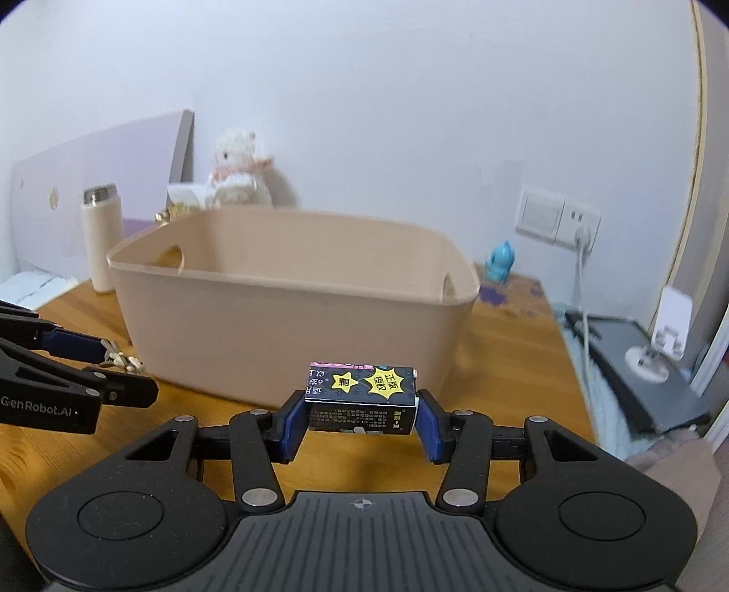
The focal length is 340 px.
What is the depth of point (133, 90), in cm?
67.2
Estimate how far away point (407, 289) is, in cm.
38.9
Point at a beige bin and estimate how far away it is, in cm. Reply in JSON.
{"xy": [231, 298], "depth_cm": 19.8}
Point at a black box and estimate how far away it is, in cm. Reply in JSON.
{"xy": [373, 399], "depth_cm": 13.0}
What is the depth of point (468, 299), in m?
0.205
